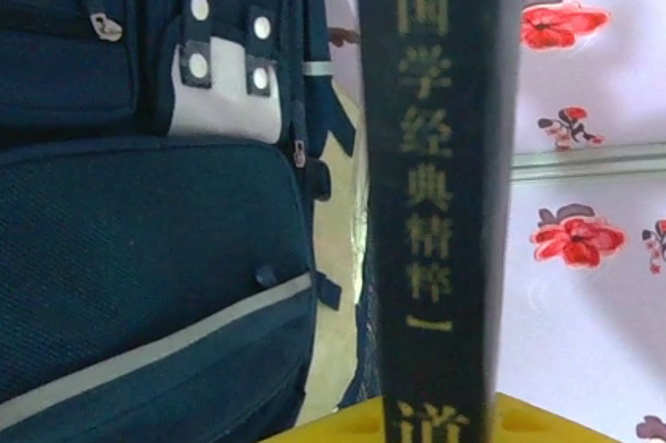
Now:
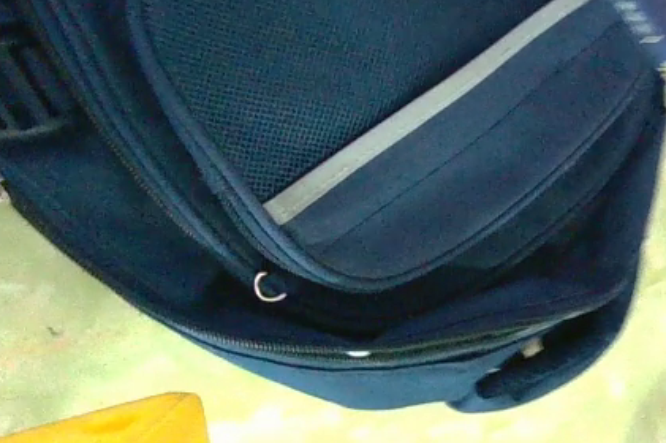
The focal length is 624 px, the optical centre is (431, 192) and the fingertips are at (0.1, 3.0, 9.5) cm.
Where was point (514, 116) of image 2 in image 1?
[199, 379]
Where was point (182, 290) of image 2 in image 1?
out of view
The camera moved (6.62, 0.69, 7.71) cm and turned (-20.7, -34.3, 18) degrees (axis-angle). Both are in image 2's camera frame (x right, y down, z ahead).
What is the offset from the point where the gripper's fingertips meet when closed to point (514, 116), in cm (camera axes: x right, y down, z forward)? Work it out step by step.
In image 1: (199, 379)
Lens distortion: small
Corrected for the turn = (199, 379) rotated by (20.7, 34.3, -18) degrees = (615, 144)
Parallax in x = 615 - 514 = 101 px
Pixels from centre = 615 - 431 = 184 px
Depth = (focal length * move right - pixels from centre * move ahead) / parallax = (624 * 6.62 - 184 * 7.71) / 101 = (4130.88 - 1418.64) / 101 = 2712.24 / 101 = 26.9 cm
Right of the camera = (x - centre x) * depth / focal length = (514 - 431) * 26.9 / 624 = 3.6 cm
Down from the camera = (y - centre y) * depth / focal length = (116 - 192) * 26.9 / 624 = -3.3 cm
Offset = (right, down, depth) - fingertips = (3.6, -3.3, 26.9) - (0.1, 3.0, 9.5) = (3.5, -6.3, 17.4) cm
Would the fingertips close on that exact spot? no
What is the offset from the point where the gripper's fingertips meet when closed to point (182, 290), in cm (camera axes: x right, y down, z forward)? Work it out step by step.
In image 1: out of view, so can't triangulate
Depth by eye ~ 21.9 cm
Right of the camera = (x - centre x) * depth / focal length = (182 - 431) * 21.9 / 624 = -8.7 cm
Down from the camera = (y - centre y) * depth / focal length = (290 - 192) * 21.9 / 624 = 3.4 cm
Offset = (right, down, depth) - fingertips = (-8.7, 3.4, 21.9) - (0.1, 3.0, 9.5) = (-8.8, 0.4, 12.4) cm
Would the fingertips close on that exact spot? no
